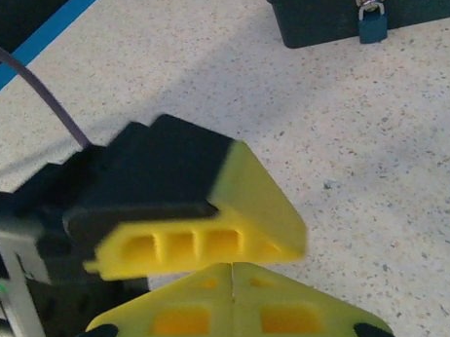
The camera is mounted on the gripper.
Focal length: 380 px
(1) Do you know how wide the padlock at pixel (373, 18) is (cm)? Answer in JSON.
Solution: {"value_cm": 2.5}
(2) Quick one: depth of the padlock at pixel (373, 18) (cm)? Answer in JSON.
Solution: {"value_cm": 33.0}
